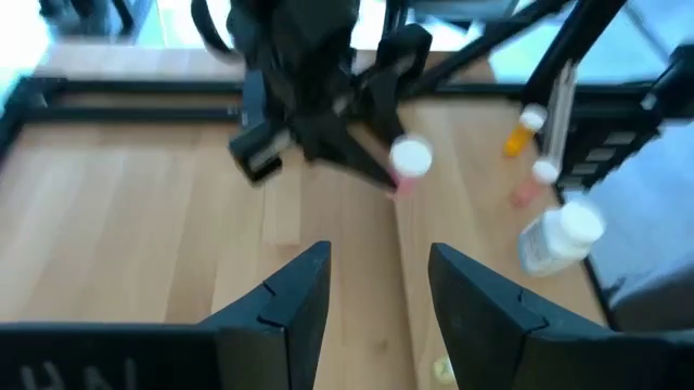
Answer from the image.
Which direction, left or right, would a camera pan that heads toward the small medicine bottle at x=534, y=115?
A. right
B. left
Answer: A
If a scanner swept across the photo starting from its left edge, which would it reach first, the small medicine bottle at x=534, y=115 or the white cap at x=410, y=151?
A. the white cap
B. the small medicine bottle
Answer: A
Applying a synthetic depth-of-field filter focused right near the lens, which would lose more detail, the white cap at x=410, y=151 or the small medicine bottle at x=534, y=115?
A. the white cap
B. the small medicine bottle
Answer: B
